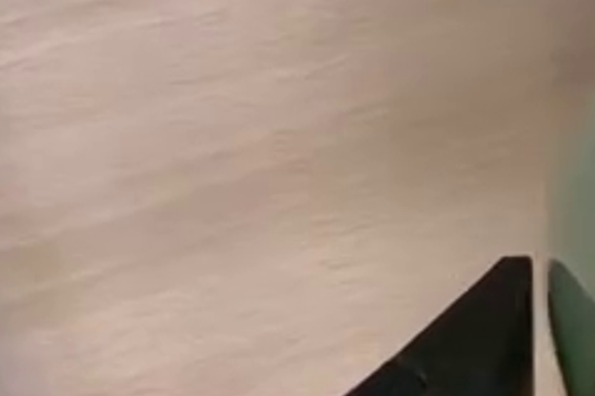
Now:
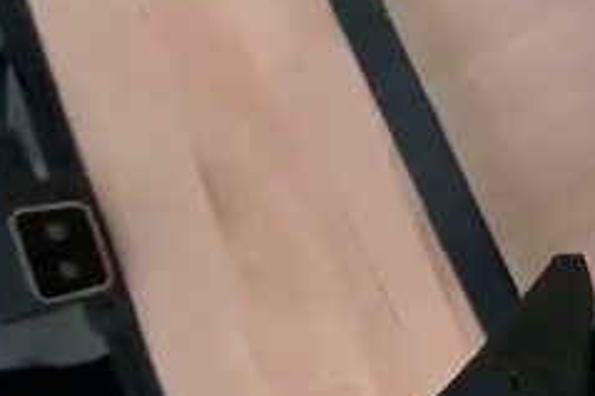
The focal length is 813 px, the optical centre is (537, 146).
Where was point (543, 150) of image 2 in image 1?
[2, 199]
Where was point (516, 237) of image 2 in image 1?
out of view
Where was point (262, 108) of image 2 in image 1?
out of view
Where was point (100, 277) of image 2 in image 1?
out of view
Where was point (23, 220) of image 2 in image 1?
out of view
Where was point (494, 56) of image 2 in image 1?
out of view
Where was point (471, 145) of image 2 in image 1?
out of view
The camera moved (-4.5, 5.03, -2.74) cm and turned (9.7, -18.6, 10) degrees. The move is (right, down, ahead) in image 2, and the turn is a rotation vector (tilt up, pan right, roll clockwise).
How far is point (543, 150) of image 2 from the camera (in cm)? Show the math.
In image 1: (2, 199)
Lens distortion: too large to triangulate
Depth ~ 20.1 cm
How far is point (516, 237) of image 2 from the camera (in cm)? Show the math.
In image 1: out of view, so can't triangulate
Depth ~ 20.1 cm
